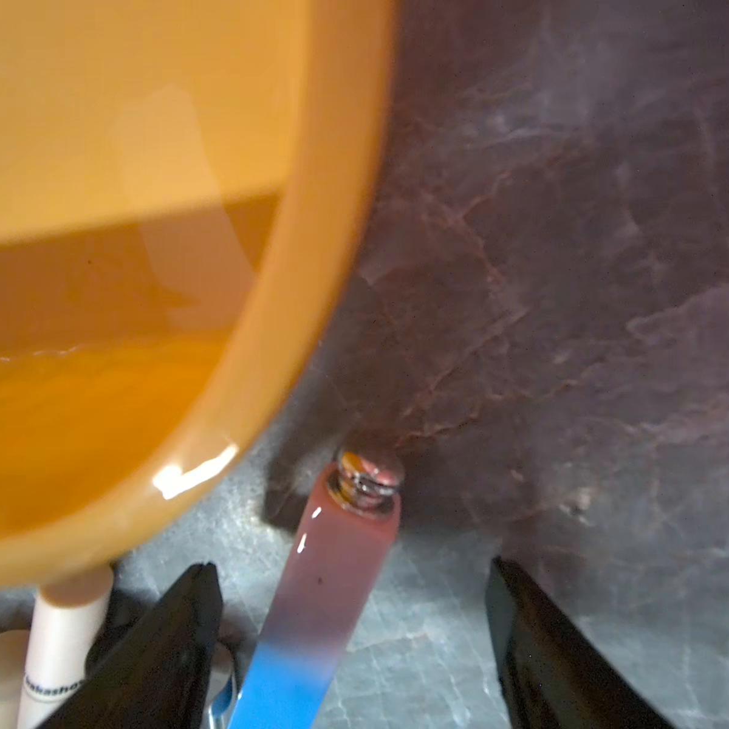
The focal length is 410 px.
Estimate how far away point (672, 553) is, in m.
0.094
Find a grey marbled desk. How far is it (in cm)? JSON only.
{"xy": [656, 567], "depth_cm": 9.5}
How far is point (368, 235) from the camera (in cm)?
9.5
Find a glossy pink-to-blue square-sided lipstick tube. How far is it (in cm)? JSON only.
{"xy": [329, 587], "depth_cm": 9.0}
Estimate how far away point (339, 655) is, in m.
0.092
